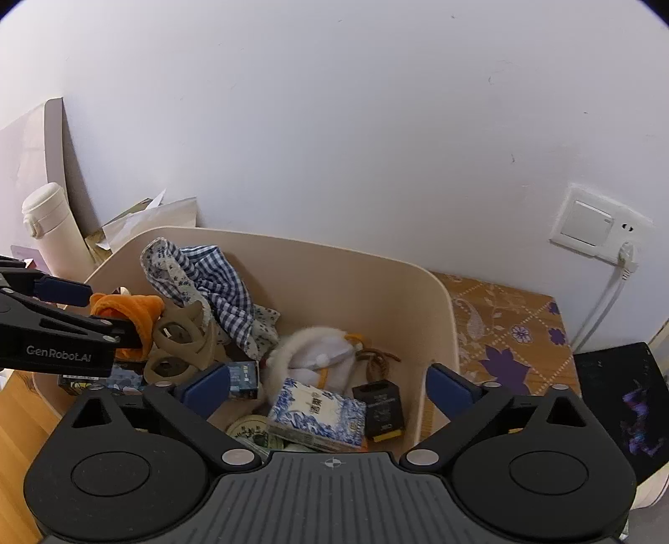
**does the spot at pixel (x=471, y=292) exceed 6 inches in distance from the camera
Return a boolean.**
True

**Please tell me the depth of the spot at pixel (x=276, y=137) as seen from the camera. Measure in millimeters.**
Approximately 313 millimeters.

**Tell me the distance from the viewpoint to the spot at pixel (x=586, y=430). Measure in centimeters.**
Approximately 5.2 centimeters.

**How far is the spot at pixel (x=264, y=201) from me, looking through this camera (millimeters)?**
About 371 millimeters from the camera.

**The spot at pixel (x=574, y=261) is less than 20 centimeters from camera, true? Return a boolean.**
False

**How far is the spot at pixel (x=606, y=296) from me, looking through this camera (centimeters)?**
About 34.3 centimeters from the camera.

